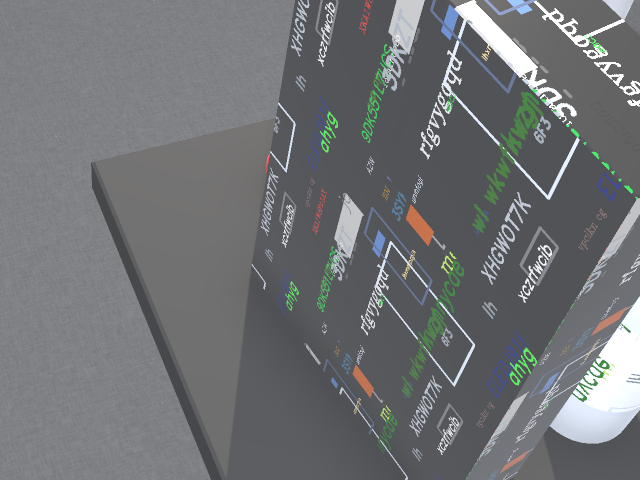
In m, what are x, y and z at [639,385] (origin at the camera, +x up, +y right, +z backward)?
(-0.076, 0.167, -0.583)

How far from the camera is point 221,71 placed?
1690 millimetres

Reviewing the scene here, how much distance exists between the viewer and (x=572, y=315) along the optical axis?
16.82 inches

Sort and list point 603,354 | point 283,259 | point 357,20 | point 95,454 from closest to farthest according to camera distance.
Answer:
point 357,20
point 603,354
point 283,259
point 95,454

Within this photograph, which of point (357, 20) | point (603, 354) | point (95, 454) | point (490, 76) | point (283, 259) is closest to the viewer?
point (490, 76)

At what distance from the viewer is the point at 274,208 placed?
0.608m

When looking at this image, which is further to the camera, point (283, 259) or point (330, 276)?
point (283, 259)

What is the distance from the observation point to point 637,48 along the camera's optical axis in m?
0.404

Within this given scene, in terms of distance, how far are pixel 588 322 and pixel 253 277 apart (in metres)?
0.268

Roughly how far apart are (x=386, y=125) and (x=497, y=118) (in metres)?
0.077

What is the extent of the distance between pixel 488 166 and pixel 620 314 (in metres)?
0.099

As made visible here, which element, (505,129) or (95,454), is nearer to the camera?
(505,129)

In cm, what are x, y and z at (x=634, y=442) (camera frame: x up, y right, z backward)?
(-11.7, 18.2, -64.4)

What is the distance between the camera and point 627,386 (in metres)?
0.584

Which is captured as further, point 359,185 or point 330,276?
point 330,276

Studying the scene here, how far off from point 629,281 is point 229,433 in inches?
10.21

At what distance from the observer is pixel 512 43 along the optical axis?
396mm

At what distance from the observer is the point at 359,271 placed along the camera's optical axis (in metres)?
0.552

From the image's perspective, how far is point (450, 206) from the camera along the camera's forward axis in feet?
1.505

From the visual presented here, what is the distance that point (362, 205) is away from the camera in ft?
1.713

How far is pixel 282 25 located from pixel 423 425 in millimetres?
1285

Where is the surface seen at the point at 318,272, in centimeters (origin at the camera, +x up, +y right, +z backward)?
(-1.7, -0.1, -59.3)

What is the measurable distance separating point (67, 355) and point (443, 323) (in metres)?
0.955
